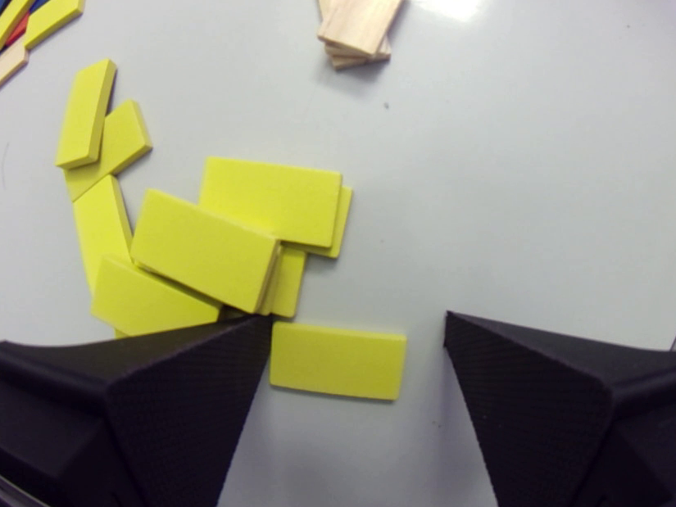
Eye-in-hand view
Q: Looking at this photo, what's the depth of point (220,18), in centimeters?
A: 11.2 cm
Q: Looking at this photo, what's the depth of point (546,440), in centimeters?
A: 6.0 cm
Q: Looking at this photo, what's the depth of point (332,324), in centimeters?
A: 11.8 cm
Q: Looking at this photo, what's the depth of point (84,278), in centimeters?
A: 12.6 cm
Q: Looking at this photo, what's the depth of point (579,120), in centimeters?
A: 10.4 cm
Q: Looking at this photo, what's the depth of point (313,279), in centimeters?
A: 11.7 cm
